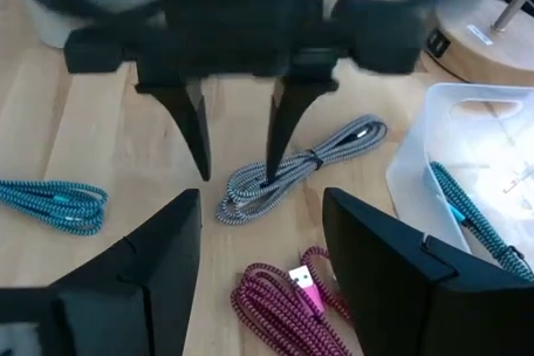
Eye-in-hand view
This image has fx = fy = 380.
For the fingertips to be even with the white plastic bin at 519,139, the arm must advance 23.9 cm.
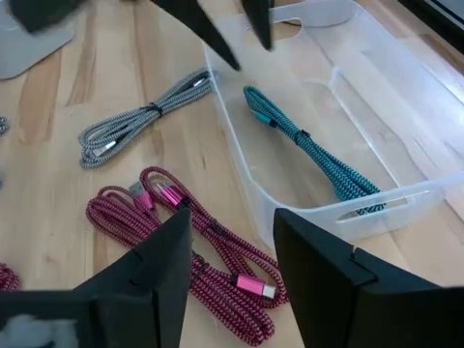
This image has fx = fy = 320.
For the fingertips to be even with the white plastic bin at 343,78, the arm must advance 25.2 cm.
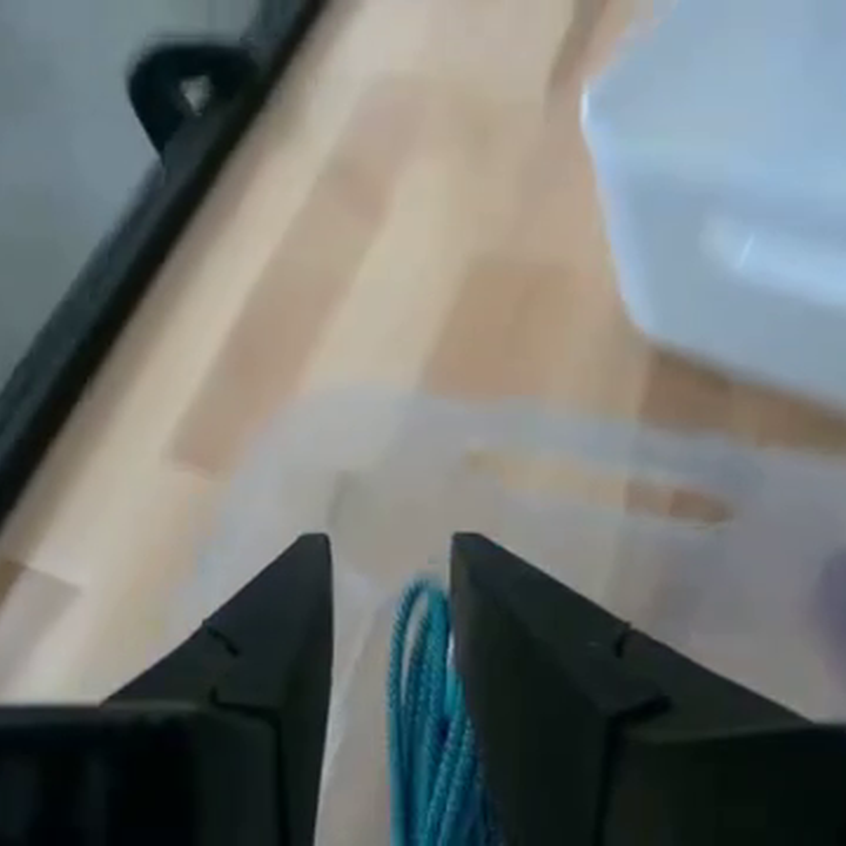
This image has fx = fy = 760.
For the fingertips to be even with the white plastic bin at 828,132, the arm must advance 19.1 cm.
